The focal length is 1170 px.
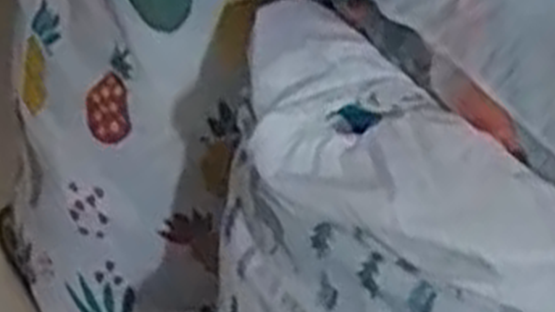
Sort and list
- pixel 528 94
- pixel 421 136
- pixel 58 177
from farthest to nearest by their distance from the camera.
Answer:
pixel 58 177, pixel 421 136, pixel 528 94

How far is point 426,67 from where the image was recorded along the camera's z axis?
88.3cm

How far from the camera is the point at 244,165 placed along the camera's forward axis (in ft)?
3.159

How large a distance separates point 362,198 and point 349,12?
208 mm

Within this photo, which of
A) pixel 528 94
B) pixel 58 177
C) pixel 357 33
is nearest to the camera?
pixel 528 94

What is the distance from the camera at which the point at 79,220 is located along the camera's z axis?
4.463ft

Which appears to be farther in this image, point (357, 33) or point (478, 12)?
point (357, 33)

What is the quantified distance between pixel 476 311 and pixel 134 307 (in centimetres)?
70.5

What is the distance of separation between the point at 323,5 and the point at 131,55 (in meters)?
0.285

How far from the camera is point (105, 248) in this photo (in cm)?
135.8

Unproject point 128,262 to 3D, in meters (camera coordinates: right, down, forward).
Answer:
(-0.173, 0.124, 1.367)

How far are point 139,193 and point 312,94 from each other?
1.472 feet

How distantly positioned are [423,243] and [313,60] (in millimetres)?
216

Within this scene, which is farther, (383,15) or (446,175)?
(383,15)

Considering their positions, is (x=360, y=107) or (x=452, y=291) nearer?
(x=452, y=291)

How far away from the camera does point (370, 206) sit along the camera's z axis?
0.785 m

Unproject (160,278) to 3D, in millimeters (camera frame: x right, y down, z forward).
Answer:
(-137, 143, 1377)

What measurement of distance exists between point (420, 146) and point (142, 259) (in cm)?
59.4

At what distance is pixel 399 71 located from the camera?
0.919 metres

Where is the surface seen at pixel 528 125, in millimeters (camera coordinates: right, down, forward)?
(166, -20, 774)

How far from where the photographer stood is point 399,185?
784 millimetres

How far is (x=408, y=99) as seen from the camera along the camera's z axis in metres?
0.909

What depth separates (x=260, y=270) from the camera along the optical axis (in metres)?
0.967
